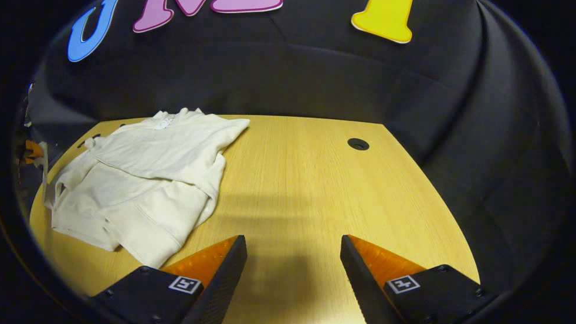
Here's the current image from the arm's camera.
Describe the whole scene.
A crumpled cream garment lies on the left side of a light wooden table. Two black and orange gripper fingers reach in from the bottom edge. Behind the table is a dark covering with colorful letters along the top.
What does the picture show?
It shows a gripper's view of a wooden table with a cream cloth item on it and a black backdrop behind.
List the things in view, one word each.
Table, garment, gripper, backdrop, letters
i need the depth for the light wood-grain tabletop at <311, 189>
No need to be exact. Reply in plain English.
The distance from the camera to the light wood-grain tabletop at <311, 189> is 31 cm.
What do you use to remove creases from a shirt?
An iron
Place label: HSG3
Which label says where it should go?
It should go to HSG3.
